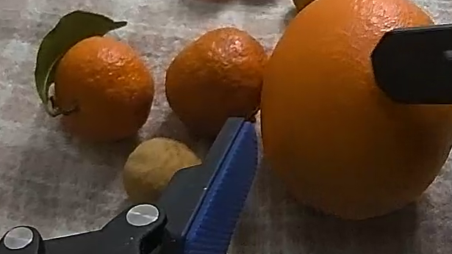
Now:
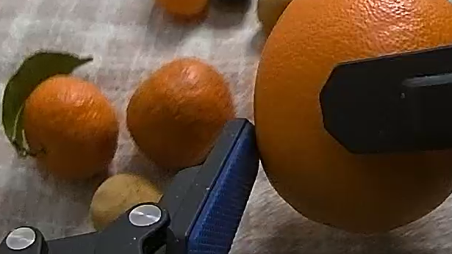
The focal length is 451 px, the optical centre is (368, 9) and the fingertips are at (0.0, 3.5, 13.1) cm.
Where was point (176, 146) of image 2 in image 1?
[217, 110]
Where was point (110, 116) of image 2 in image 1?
[148, 79]
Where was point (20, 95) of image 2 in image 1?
[55, 51]
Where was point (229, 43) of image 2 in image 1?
[263, 19]
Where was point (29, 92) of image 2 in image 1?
[65, 49]
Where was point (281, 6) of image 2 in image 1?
out of view
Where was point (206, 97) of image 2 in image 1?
[251, 64]
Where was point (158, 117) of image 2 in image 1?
[203, 79]
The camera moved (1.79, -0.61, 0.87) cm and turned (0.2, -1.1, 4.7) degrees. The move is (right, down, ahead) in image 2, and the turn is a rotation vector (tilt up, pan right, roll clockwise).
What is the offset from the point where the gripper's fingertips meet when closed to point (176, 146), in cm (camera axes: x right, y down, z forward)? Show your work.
In image 1: (217, 110)
Lens distortion: too large to triangulate
Depth: about 13.2 cm
Right of the camera: about -6.3 cm
Down from the camera: about 4.5 cm
Offset = (right, down, depth) - fingertips = (-6.3, 4.5, 13.2) - (0.0, 3.5, 13.1) = (-6.3, 1.0, 0.1) cm
Between the fingers? no
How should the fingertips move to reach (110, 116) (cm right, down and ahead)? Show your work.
In image 1: (148, 79)
Lens distortion: too large to triangulate
Depth: about 13.5 cm
Right of the camera: about -9.0 cm
Down from the camera: about 3.7 cm
Offset = (right, down, depth) - fingertips = (-9.0, 3.7, 13.5) - (0.0, 3.5, 13.1) = (-9.0, 0.2, 0.4) cm
Between the fingers? no
